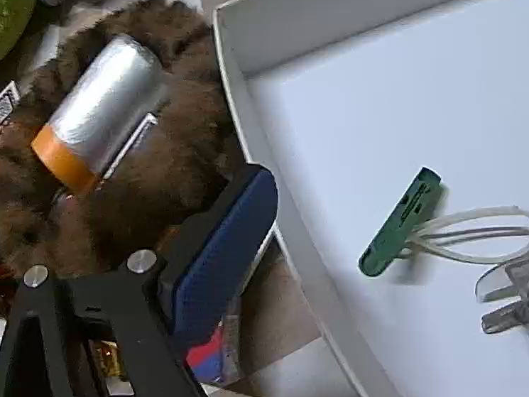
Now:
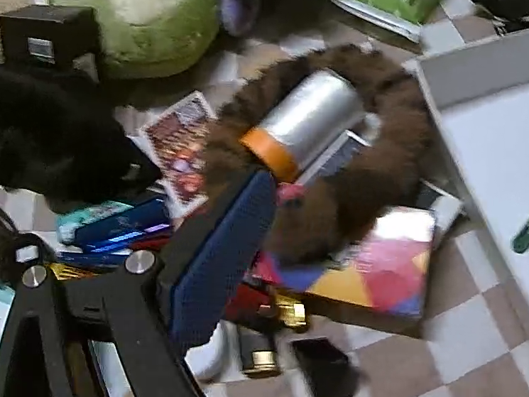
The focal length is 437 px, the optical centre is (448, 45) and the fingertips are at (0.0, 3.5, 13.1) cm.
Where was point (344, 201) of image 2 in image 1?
[104, 227]
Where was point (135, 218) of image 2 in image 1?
out of view
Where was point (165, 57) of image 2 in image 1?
out of view
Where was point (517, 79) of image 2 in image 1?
[375, 19]
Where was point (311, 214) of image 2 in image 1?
[69, 247]
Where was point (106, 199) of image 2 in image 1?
out of view
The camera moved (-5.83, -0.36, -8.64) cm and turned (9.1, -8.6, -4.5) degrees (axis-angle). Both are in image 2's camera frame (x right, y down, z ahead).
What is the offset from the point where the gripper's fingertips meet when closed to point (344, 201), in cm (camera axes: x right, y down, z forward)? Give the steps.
In image 1: (104, 227)
Lens distortion: too large to triangulate
Estimated depth ≈ 19.7 cm
Right of the camera ≈ -5.1 cm
Down from the camera ≈ 7.5 cm
From the fingertips = (right, down, depth) - fingertips = (-5.1, 7.5, 19.7) - (0.0, 3.5, 13.1) = (-5.1, 4.0, 6.6) cm
Is that point where the fingertips would close? no
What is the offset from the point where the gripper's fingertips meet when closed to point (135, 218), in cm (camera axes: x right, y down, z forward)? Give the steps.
In image 1: out of view, so can't triangulate
Estimated depth ≈ 21.0 cm
Right of the camera ≈ -20.1 cm
Down from the camera ≈ 11.0 cm
From the fingertips = (right, down, depth) - fingertips = (-20.1, 11.0, 21.0) - (0.0, 3.5, 13.1) = (-20.1, 7.5, 7.9) cm
Is that point where the fingertips would close? no
